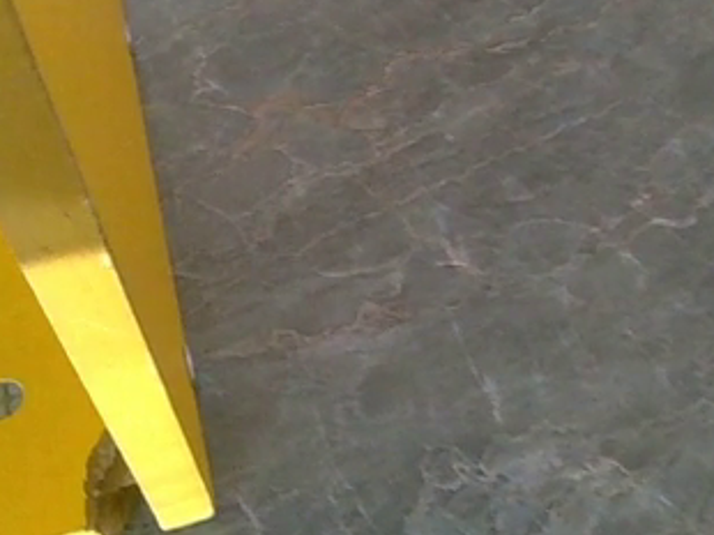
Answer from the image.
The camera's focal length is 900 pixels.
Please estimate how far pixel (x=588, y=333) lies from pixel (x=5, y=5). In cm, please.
17.3

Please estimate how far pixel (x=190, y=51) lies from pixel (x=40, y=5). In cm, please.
19.3

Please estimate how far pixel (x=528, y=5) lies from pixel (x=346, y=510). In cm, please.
18.3

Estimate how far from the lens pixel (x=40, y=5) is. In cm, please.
10.7

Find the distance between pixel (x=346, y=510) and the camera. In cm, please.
20.5

